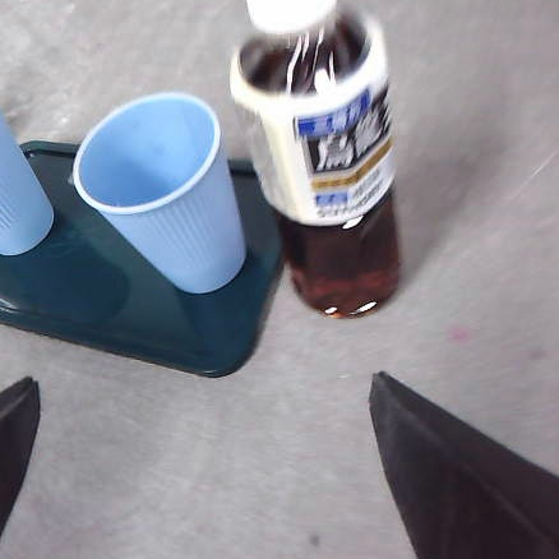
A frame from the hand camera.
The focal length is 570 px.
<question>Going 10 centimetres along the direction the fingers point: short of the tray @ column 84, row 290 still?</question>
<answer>Yep.</answer>
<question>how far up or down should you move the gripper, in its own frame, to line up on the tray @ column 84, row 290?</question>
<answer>9.4 centimetres down.</answer>
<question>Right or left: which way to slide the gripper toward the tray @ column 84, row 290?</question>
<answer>Left.</answer>
